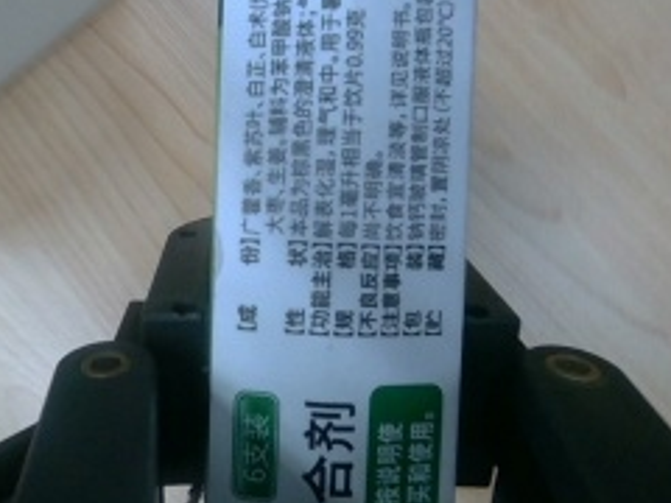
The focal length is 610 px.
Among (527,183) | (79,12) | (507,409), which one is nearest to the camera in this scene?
(507,409)

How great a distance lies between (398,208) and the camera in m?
0.073

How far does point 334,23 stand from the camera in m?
0.071

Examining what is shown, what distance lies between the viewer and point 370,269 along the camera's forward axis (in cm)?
7.3

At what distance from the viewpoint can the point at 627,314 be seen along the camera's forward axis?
27.8cm

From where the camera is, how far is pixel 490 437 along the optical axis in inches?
3.26

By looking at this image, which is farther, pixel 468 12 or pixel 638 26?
pixel 638 26

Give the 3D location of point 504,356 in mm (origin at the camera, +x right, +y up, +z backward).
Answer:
(21, -13, -82)

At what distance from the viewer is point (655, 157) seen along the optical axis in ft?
0.932

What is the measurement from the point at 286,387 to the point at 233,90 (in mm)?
35

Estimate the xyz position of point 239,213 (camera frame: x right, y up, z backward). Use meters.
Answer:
(-0.011, 0.004, -0.070)

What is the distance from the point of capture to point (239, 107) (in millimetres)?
70

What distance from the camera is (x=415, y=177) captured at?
7.3cm

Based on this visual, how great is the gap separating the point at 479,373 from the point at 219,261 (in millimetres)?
36

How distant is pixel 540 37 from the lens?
0.280m

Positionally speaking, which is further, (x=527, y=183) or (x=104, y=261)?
(x=527, y=183)

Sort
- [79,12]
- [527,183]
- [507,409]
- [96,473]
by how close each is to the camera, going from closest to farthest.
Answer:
1. [96,473]
2. [507,409]
3. [79,12]
4. [527,183]

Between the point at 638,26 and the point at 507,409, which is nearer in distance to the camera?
the point at 507,409

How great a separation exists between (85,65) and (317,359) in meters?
0.225

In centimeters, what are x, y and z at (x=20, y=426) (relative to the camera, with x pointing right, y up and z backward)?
(-12.9, -7.2, -23.5)

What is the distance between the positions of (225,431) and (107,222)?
0.644 ft

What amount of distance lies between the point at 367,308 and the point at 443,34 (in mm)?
33
